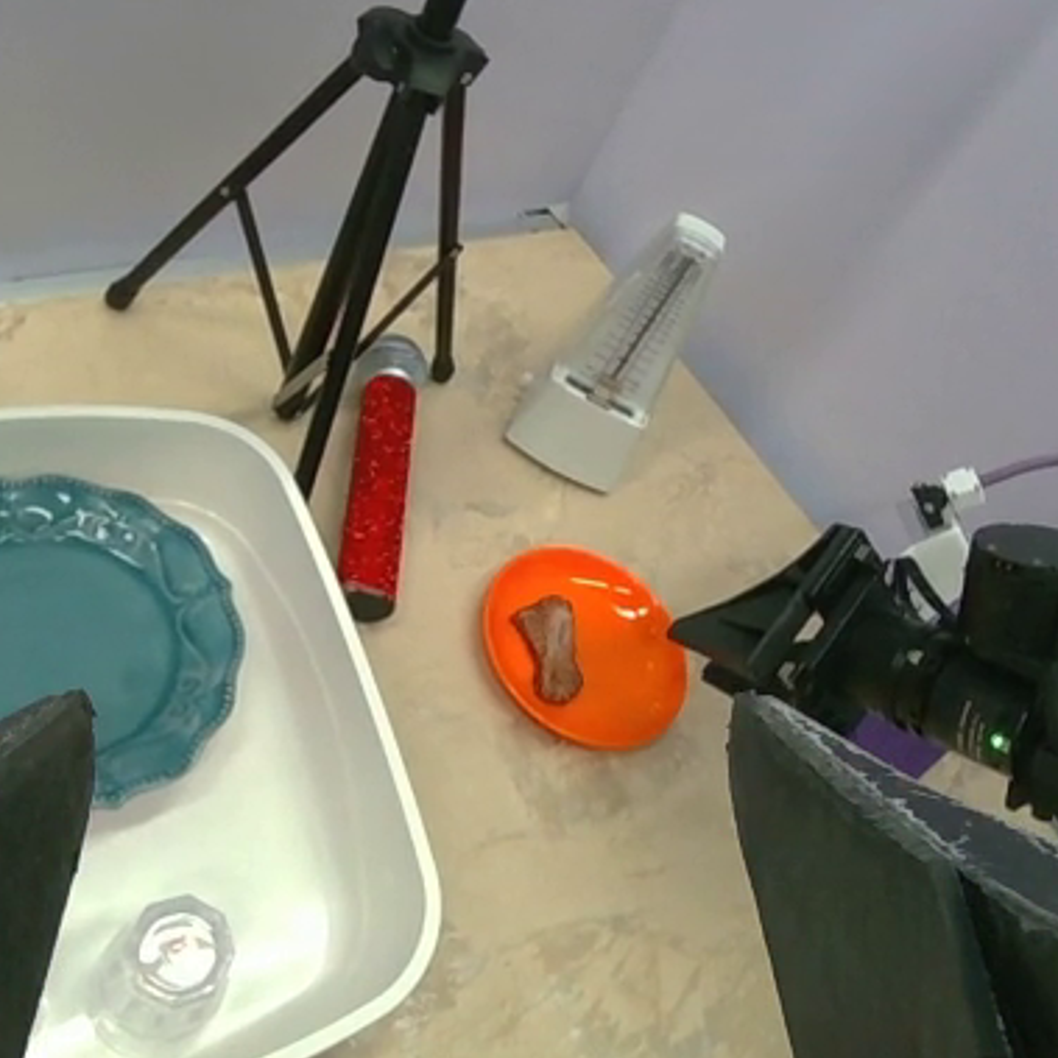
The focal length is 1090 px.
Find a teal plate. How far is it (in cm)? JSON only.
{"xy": [6, 595], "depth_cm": 58.5}
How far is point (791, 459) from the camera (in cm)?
94.6
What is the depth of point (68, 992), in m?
0.51
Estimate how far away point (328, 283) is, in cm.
64.6
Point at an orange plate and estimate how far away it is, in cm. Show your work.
Location: (632, 668)
Edge pixels: (504, 567), (666, 729)
Span in the image = √((666 − 504)² + (729 − 567)²) = 229 px
Actual span ≈ 15.2 cm
Depth = focal length × actual span / span in the image = 1090 × 15.2 / 229 = 72.3 cm
